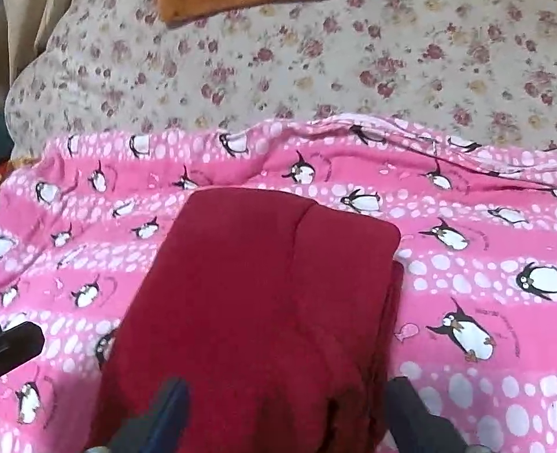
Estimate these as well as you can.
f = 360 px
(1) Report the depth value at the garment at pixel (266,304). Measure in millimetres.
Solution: 206mm.
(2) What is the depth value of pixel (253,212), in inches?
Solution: 11.1in.
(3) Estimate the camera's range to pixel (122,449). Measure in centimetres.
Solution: 7.0cm.
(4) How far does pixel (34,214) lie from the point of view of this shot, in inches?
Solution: 21.0in.
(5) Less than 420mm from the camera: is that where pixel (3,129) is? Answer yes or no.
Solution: No.
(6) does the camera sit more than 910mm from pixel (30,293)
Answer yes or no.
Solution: No.
